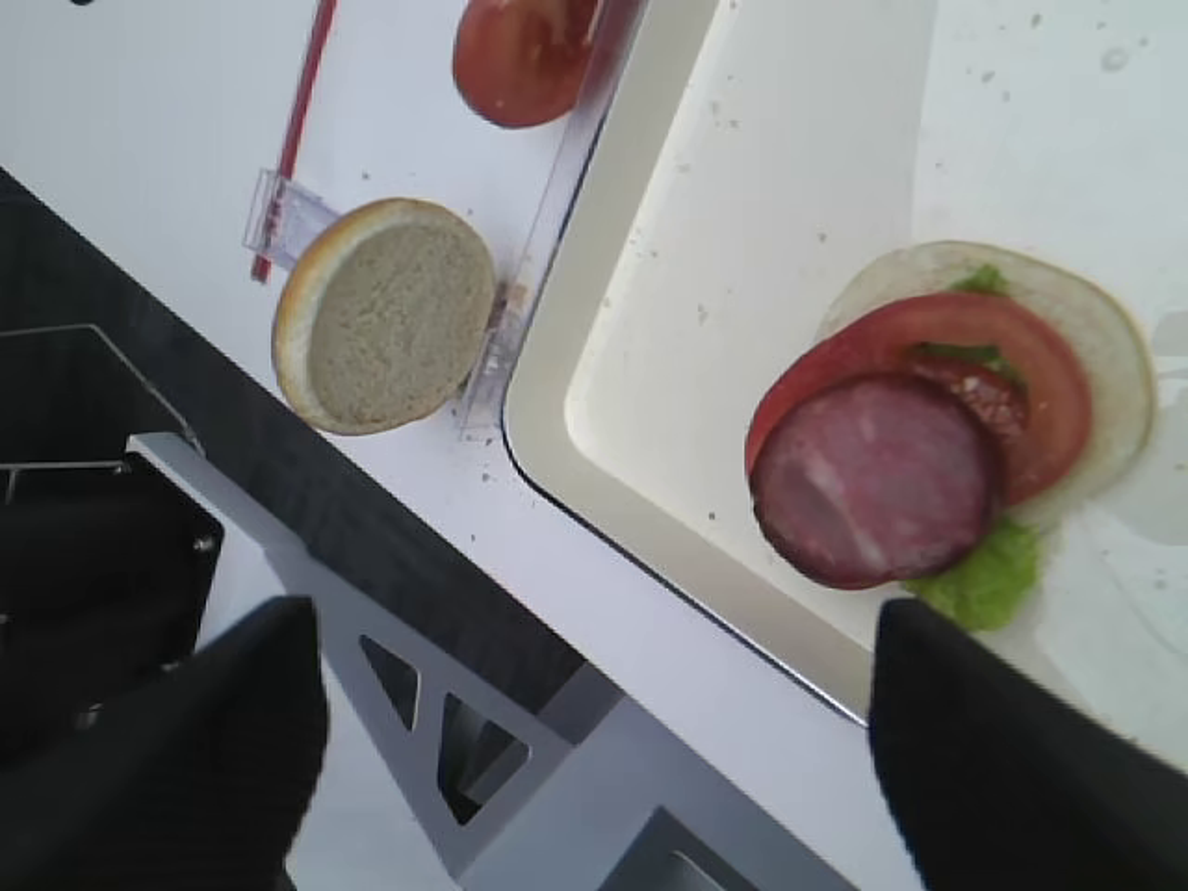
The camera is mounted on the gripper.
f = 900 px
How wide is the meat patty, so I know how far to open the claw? 6.1 cm or so.
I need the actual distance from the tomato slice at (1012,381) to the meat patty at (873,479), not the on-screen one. My estimate is 4.1 cm.
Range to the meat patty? I'd say 22.6 cm.
